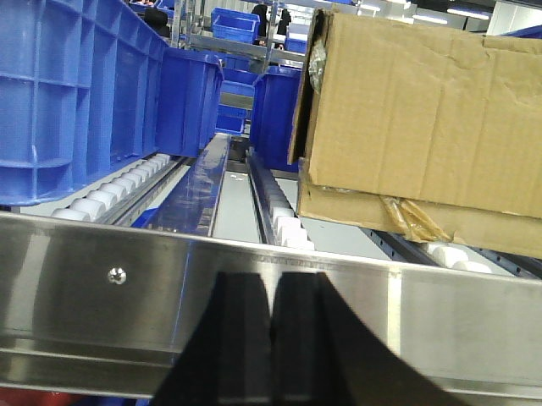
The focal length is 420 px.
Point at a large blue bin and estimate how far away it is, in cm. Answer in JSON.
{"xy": [77, 94], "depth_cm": 31.9}
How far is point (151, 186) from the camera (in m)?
0.545
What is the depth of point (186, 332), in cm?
22.8
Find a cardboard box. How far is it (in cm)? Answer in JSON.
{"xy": [415, 118], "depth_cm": 40.0}
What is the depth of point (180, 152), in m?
0.718
